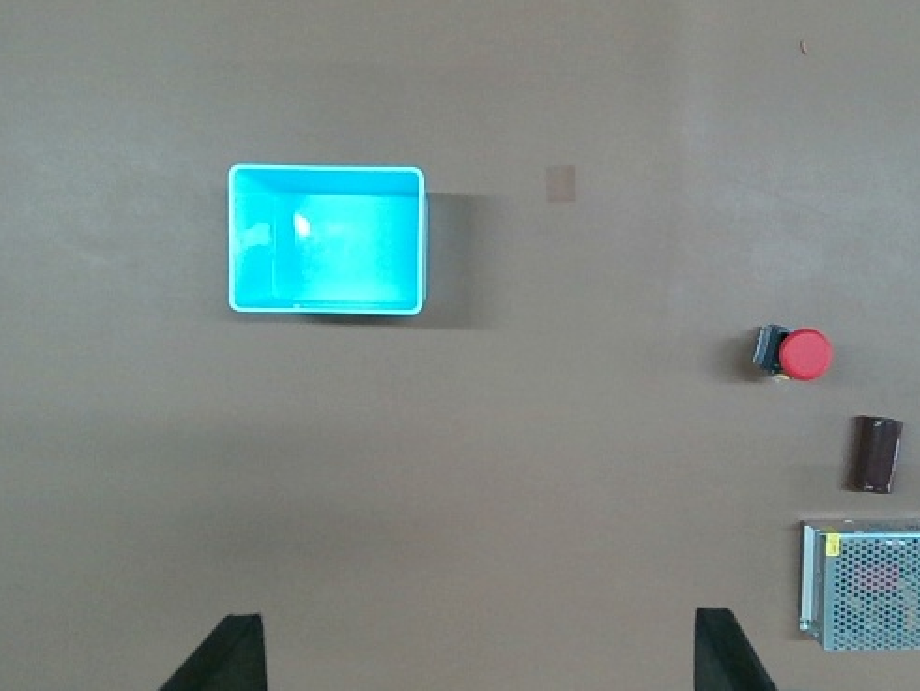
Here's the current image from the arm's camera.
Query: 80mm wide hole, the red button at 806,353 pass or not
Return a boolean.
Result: True
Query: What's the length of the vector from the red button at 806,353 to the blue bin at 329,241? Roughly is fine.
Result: 391mm.
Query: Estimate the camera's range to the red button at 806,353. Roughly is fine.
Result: 539mm.
